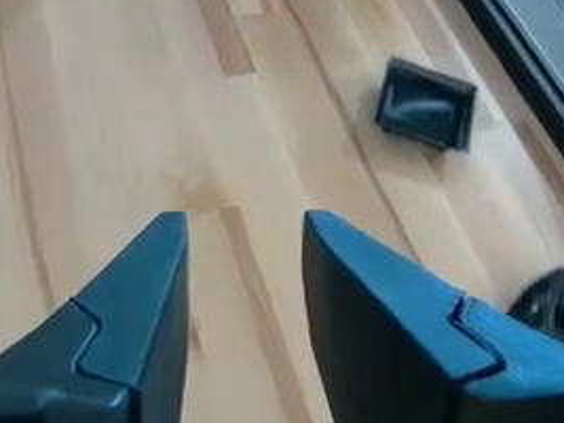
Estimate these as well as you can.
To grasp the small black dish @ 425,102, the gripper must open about 6.1 centimeters.
